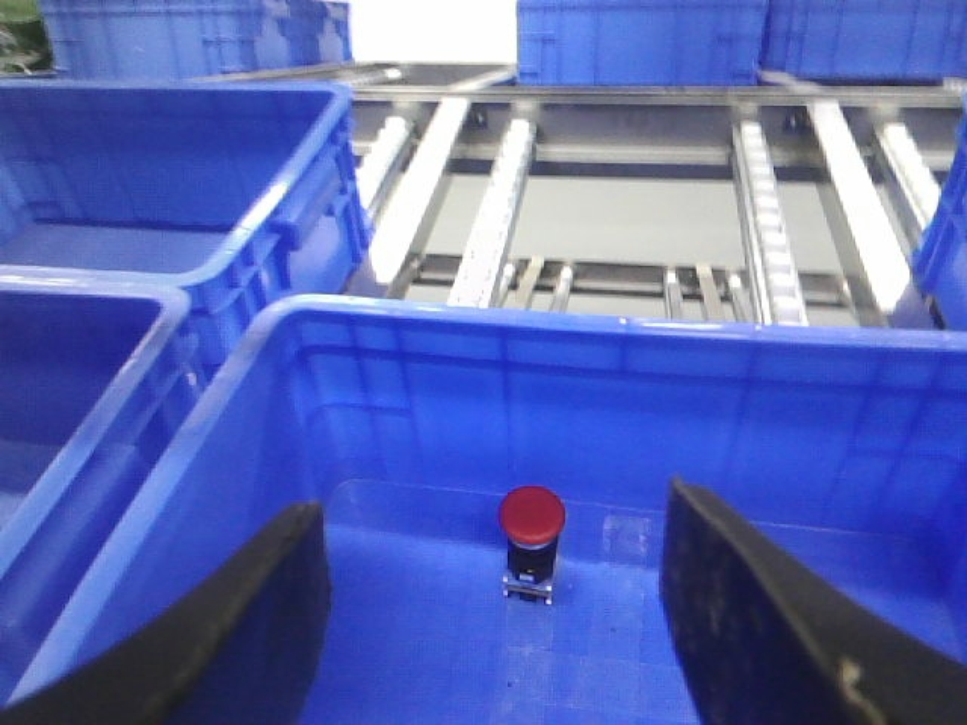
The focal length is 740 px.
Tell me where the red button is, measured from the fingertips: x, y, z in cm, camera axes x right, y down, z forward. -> 2.8, 6.3, 31.1
